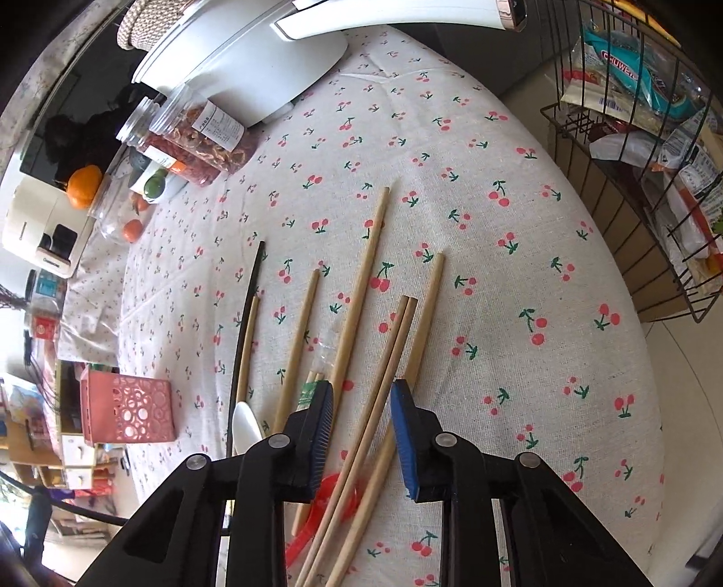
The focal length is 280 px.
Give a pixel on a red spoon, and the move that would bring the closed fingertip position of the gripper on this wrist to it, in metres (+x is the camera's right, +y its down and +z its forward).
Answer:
(321, 505), offset (-0.027, 0.077, 0.011)

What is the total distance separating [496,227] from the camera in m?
0.13

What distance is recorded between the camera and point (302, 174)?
0.677 ft

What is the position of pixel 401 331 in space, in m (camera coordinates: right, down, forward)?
(0.019, 0.007, 0.142)

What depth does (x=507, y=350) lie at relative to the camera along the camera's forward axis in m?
0.12

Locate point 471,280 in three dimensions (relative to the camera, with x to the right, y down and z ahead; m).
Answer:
(0.055, -0.019, 0.135)

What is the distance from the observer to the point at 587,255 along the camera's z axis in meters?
0.11

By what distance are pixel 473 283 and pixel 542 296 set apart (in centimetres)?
3.7

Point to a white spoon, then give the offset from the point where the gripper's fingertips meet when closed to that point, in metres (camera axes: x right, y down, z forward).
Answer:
(246, 425), offset (-0.078, 0.034, 0.033)

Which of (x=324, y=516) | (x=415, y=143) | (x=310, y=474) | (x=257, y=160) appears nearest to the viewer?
(x=310, y=474)

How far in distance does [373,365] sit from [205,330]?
0.546ft

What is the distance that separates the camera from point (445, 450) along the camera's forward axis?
0.241 ft

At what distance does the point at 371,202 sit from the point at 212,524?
0.608 feet

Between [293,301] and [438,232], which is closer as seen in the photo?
[438,232]

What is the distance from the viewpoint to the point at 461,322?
0.13m

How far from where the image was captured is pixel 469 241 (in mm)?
139

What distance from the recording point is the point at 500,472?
2.63 inches

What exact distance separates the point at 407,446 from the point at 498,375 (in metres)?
0.07

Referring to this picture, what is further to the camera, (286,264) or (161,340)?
(161,340)
